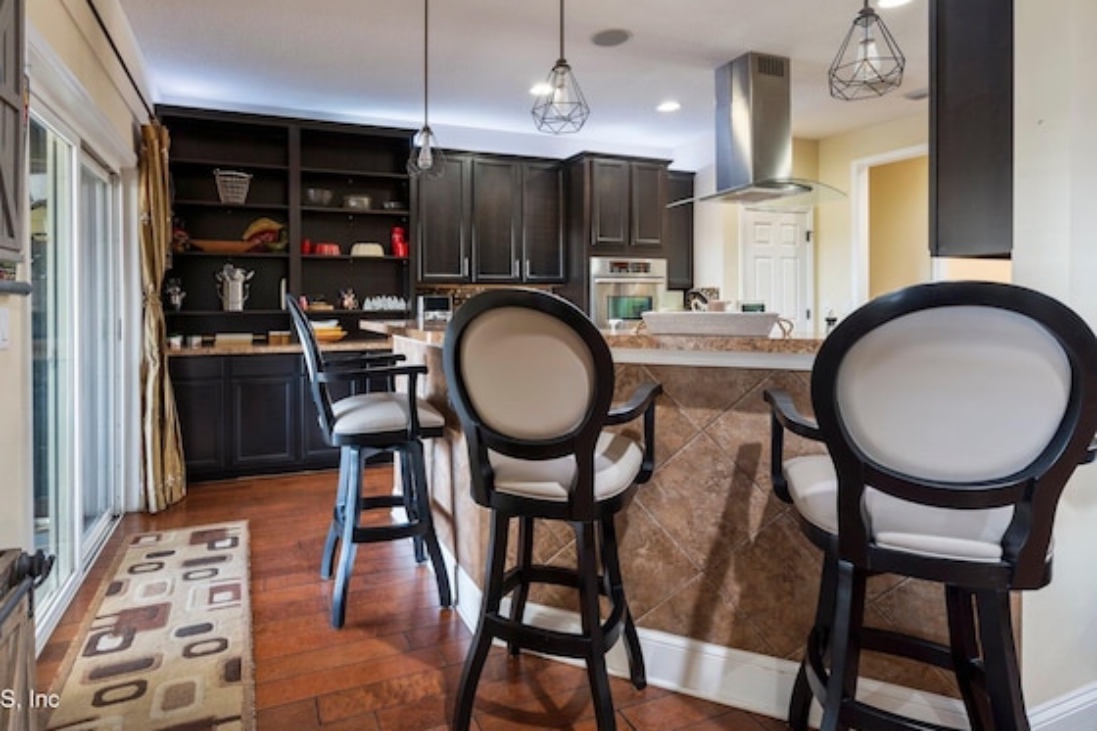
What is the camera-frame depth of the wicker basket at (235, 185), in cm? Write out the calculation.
Opposite edges: (213, 176), (252, 176)
True span parallel to the image plane: about 29.0 cm
Apparent span = 252 - 213 = 39 px
Focal length: about 580 px
Depth = focal length * true span / apparent span = 580 * 29.0 / 39 = 431.3 cm
